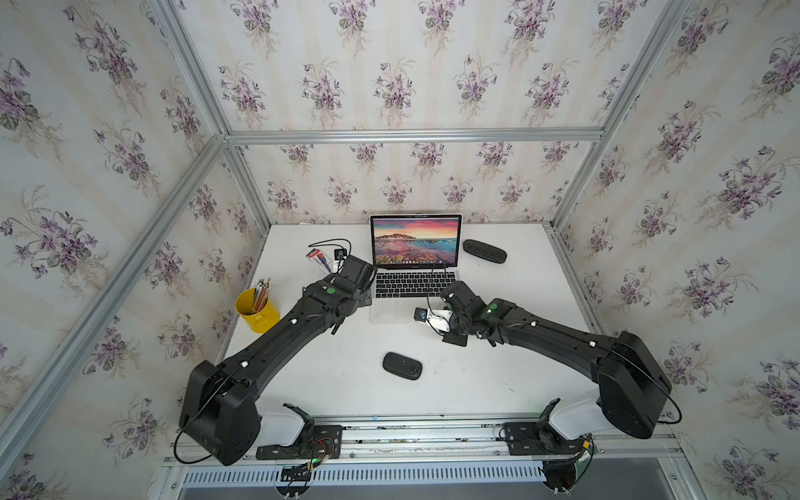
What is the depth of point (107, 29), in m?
0.597
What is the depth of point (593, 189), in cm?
106.8
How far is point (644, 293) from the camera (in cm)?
86.7
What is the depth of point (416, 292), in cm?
101.9
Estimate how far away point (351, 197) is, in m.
1.188
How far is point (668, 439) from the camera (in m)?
0.764
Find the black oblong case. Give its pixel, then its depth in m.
(489, 252), 1.103 m
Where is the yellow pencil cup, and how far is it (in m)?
(243, 301), 0.894 m
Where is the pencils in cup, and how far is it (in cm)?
(263, 286), 83.7 cm
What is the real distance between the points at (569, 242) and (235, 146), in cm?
126.6
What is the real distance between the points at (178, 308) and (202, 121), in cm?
52.7
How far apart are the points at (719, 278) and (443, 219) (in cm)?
67.5
